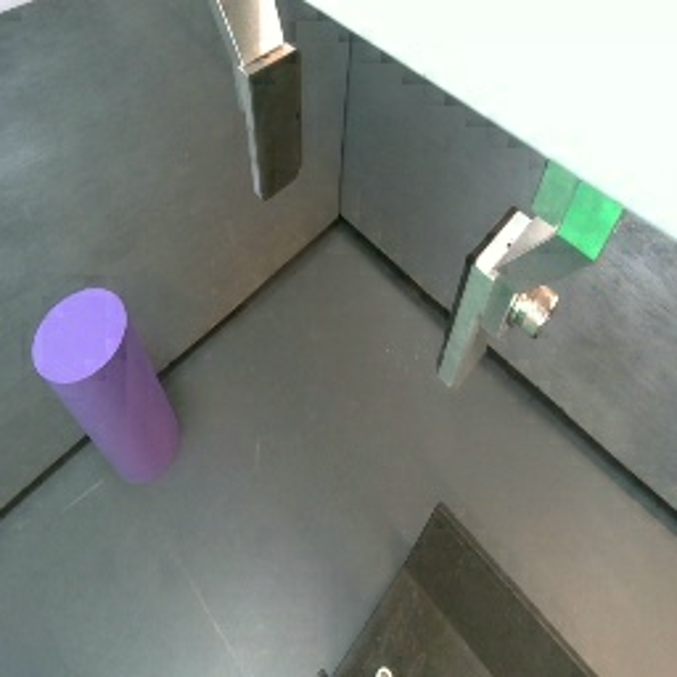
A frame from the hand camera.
Operator: Give me the difference in range between point 59,472 and point 543,617, the first being farther. Use a full sentence.
Robot: Subtracting the depth of point 543,617 from that of point 59,472 gives 76mm.
Operator: How far away from the viewer does point 223,313 sit? Use a full sentence.
Robot: The distance between the camera and point 223,313 comes out to 353mm.
Operator: Give the depth of point 83,202 relative to the camera. Use a full sentence.
Robot: From where the picture was taken, point 83,202 is about 296mm away.
Operator: Are the camera and point 133,636 more than 100mm apart? Yes or no?
Robot: yes
